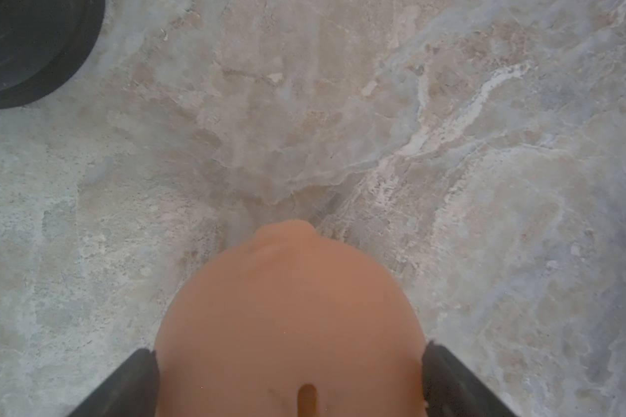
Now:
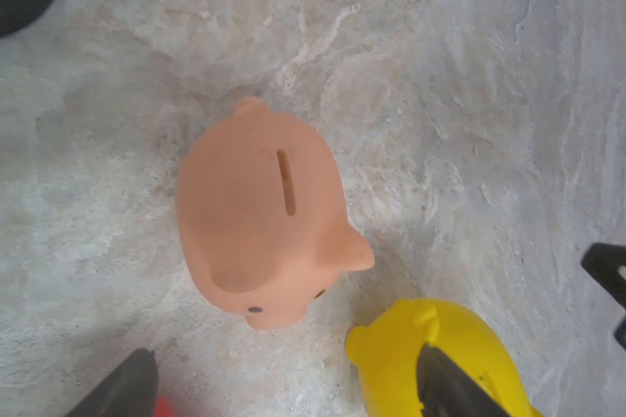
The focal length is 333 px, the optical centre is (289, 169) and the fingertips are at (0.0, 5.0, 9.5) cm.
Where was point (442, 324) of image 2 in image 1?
out of view
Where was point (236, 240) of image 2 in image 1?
out of view
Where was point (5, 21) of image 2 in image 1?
[21, 88]
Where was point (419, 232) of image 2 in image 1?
out of view
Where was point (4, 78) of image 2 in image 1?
[18, 156]
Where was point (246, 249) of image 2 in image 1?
out of view
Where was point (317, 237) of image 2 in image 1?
out of view
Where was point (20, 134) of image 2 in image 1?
[24, 230]
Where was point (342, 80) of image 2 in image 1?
[478, 190]
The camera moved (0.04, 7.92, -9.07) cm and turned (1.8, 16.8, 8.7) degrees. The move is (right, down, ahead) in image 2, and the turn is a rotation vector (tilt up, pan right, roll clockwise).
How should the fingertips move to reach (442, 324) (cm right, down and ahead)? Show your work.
Same point in image 1: out of view, so can't triangulate
Depth by eye: about 21.2 cm
Right of the camera: about 9.8 cm
Down from the camera: about 9.2 cm
From the fingertips = (right, down, depth) - fingertips = (9.8, 9.2, 21.2) - (0.0, 5.0, 9.5) = (9.8, 4.2, 11.7) cm
Between the fingers? no
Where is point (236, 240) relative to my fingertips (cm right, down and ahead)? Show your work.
Same point in image 1: out of view, so can't triangulate
Depth by eye: about 16.6 cm
Right of the camera: about -2.6 cm
Down from the camera: about 3.3 cm
From the fingertips = (right, down, depth) - fingertips = (-2.6, 3.3, 16.6) - (0.0, 5.0, 9.5) = (-2.6, -1.7, 7.1) cm
Between the fingers? no
